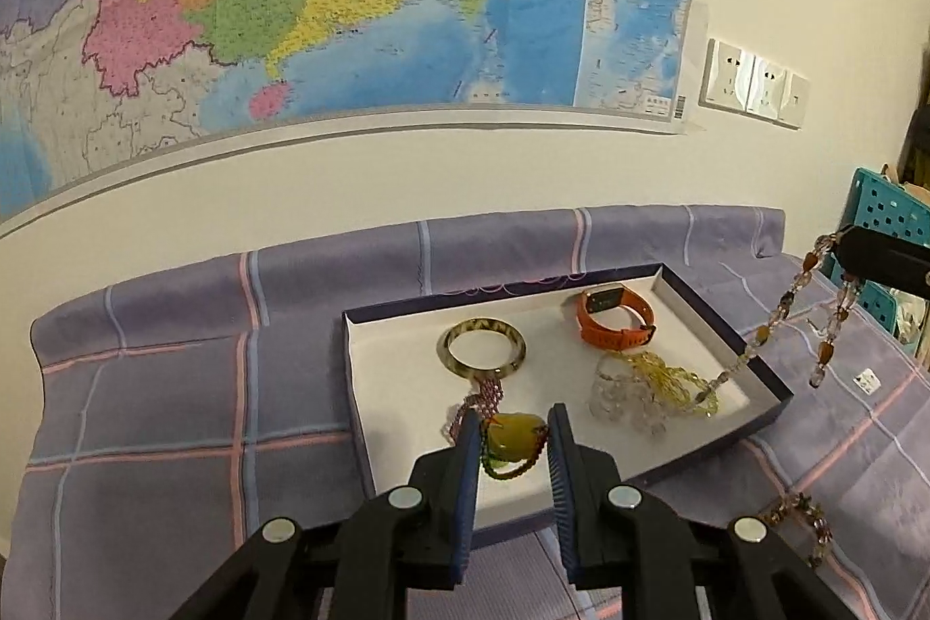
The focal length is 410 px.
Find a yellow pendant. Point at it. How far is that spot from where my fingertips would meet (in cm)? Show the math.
Where the fingertips would meet: at (509, 425), depth ≈ 13.1 cm
Yellow pendant: at (514, 435), depth ≈ 11.9 cm
Forward = object depth − fingertip depth = 11.9 − 13.1 = -1.2 cm
Right of the fingertips ≈ 0.1 cm
Down from the fingertips ≈ 0.0 cm
Distance = √(forward² + right² + down²) = √((-1.2)² + 0.1² + 0.0²) = 1.2 cm
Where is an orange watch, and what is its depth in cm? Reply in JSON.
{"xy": [616, 297], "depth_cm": 36.4}
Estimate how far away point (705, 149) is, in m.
0.46
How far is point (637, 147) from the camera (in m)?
0.43
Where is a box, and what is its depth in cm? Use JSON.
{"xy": [401, 392], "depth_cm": 27.7}
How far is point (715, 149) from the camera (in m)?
0.47
